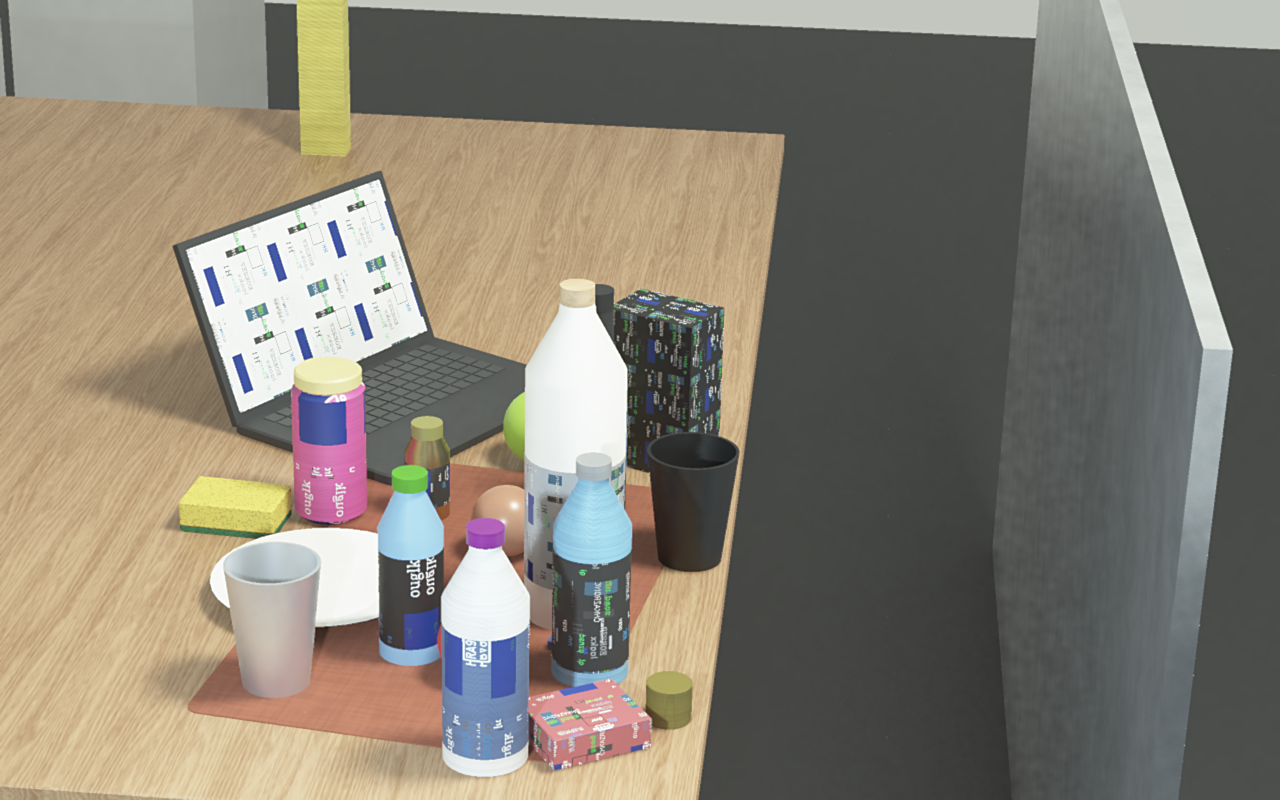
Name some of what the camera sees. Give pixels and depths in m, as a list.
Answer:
- cup (273, 614): 2.127 m
- bottle (432, 458): 2.461 m

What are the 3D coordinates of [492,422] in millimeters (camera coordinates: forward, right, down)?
(2682, -153, 23)

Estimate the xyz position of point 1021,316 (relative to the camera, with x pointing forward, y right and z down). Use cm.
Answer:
(358.5, 52.8, -11.6)

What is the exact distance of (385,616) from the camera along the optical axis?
221.5 centimetres

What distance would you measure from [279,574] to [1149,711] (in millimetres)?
733

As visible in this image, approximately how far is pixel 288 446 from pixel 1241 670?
1568 mm

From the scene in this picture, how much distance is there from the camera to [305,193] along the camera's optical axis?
3395 millimetres

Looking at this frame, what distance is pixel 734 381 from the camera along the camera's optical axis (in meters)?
2.835

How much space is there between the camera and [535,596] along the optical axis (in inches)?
90.11

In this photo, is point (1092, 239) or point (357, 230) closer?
point (1092, 239)

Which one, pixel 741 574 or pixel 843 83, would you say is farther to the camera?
pixel 843 83

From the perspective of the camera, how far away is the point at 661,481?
2.367m

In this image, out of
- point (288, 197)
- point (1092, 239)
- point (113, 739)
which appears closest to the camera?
point (113, 739)

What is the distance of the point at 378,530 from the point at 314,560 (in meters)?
0.063

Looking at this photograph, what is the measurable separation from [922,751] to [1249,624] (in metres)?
0.632

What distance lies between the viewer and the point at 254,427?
8.711ft

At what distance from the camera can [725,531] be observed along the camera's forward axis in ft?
7.896

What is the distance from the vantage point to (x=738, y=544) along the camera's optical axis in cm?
392.2
